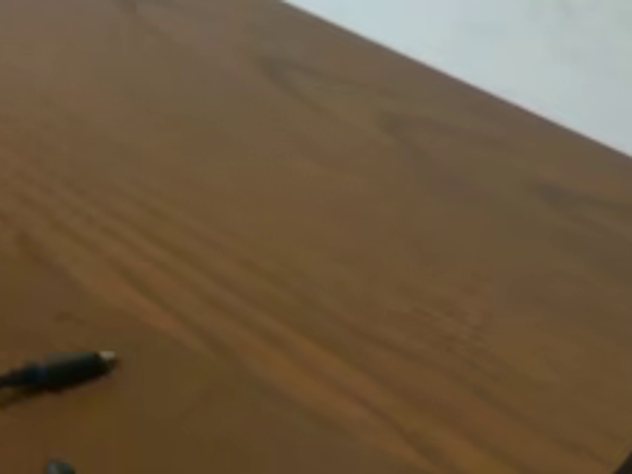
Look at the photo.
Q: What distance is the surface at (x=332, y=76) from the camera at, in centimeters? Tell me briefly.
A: The surface at (x=332, y=76) sits 60 cm from the camera.
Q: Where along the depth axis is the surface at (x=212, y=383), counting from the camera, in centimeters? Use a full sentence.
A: The camera sees the surface at (x=212, y=383) at a depth of 35 cm.
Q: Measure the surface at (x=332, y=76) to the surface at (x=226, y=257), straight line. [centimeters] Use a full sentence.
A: The segment joining the surface at (x=332, y=76) and the surface at (x=226, y=257) has a length of 22 cm.
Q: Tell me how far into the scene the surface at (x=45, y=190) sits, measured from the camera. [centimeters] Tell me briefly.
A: The depth of the surface at (x=45, y=190) is 43 cm.
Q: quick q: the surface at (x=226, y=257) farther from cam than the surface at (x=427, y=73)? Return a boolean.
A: false
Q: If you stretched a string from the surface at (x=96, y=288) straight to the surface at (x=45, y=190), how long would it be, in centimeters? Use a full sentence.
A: A string stretched from the surface at (x=96, y=288) to the surface at (x=45, y=190) would measure 7 cm.
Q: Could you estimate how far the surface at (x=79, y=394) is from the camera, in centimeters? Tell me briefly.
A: The depth of the surface at (x=79, y=394) is 34 cm.
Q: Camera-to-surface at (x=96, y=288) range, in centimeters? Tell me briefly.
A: The surface at (x=96, y=288) sits 38 cm from the camera.
